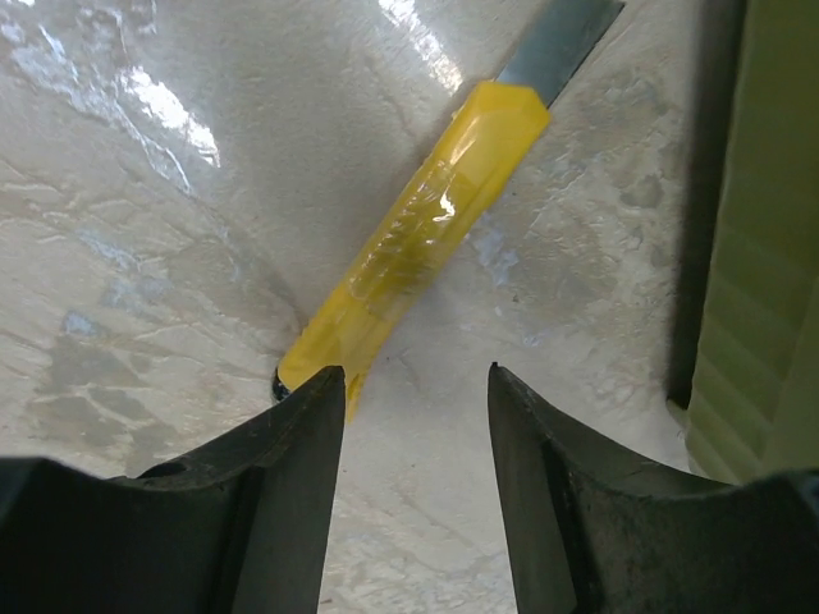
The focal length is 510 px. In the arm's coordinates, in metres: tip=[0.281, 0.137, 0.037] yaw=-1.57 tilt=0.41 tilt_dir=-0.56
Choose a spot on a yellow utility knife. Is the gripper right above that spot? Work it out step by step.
Yellow utility knife: at (479, 152)
Going straight down, the gripper lands at: (397, 326)
Gap right in the picture: about 0.020 m
Gap up in the picture: about 0.060 m
Picture right, in the arm's axes = (cos(yaw), sin(yaw)) = (cos(-1.57), sin(-1.57)) = (0.001, -1.000)
Picture up, in the arm's axes = (-sin(yaw), cos(yaw)) = (1.000, 0.001)
Move = gap right * picture right + gap up * picture up = 0.020 * (0.001, -1.000) + 0.060 * (1.000, 0.001) = (0.060, -0.020) m
Goal = tip + move = (0.281, 0.137) + (0.060, -0.020) = (0.341, 0.117) m
Length of the move = sqrt(0.060^2 + (-0.020)^2) = 0.063 m
Lined up (within 0.02 m)? 0.063 >= 0.02, so no
